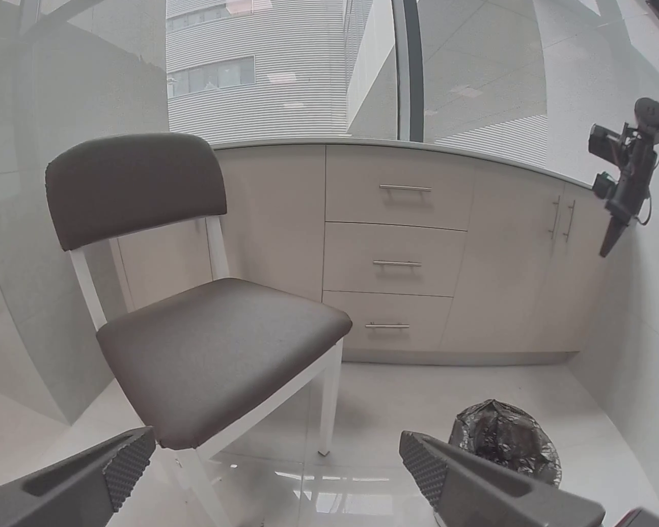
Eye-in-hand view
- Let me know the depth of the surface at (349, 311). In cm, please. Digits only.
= 90.0
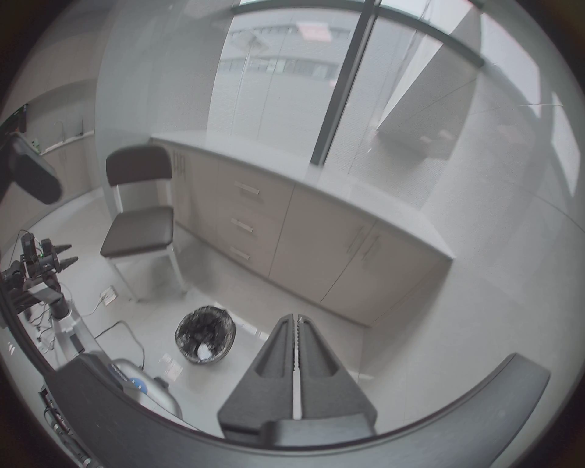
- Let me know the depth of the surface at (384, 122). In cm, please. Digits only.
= 76.6
